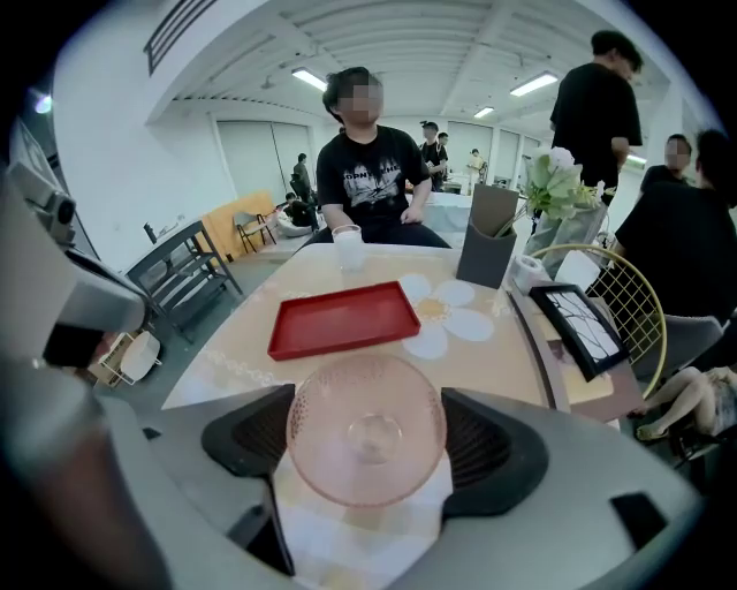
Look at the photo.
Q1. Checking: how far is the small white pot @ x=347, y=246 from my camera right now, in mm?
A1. Close to 317mm.

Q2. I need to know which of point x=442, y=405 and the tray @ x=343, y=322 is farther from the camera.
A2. The tray @ x=343, y=322 sits farther back.

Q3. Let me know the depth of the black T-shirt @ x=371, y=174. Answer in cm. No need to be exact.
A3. The depth is 64cm.

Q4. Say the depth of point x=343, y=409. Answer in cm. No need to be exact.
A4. Around 8cm.

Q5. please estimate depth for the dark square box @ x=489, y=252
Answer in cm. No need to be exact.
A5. Close to 25cm.

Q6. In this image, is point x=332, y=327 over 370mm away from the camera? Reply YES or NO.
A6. NO

